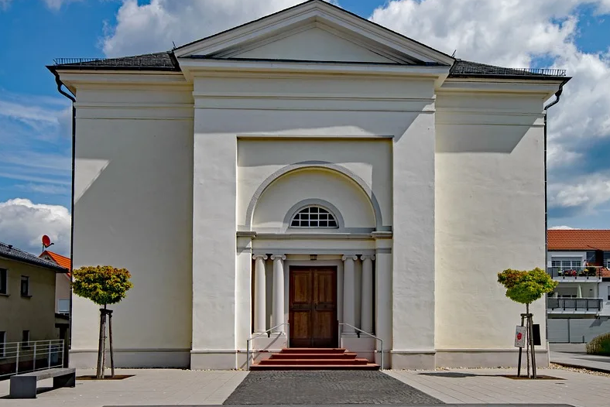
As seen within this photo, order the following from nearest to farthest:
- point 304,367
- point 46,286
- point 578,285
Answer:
1. point 304,367
2. point 46,286
3. point 578,285

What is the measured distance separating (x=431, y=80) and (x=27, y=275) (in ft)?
61.1

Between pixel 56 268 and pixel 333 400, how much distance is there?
21343 mm

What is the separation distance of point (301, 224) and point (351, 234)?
154 cm

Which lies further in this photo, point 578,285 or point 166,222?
point 578,285

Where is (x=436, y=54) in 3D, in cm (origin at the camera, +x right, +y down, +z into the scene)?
(380, -432, 1977)

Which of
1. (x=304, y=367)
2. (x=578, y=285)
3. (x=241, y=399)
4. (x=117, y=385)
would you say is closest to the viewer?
(x=241, y=399)

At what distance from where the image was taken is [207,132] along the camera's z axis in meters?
19.7

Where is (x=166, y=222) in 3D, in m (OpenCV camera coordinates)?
(-4.16, 0.57, 20.53)

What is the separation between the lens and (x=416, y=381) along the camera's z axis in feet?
53.5

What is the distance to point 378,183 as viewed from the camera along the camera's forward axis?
2007 cm

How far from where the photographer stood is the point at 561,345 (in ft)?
124

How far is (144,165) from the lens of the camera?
815 inches

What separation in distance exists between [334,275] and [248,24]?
7819 mm

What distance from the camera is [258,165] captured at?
65.6 feet

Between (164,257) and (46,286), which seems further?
(46,286)

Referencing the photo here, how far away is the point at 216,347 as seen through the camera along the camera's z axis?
19.0 metres

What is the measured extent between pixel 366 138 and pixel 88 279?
8.71 metres

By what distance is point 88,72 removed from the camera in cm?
2037

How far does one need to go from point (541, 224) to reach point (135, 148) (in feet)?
41.5

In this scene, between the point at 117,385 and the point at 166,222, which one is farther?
the point at 166,222

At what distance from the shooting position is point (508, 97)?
69.9ft

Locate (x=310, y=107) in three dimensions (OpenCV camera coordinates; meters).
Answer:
(0.17, -2.80, 20.01)
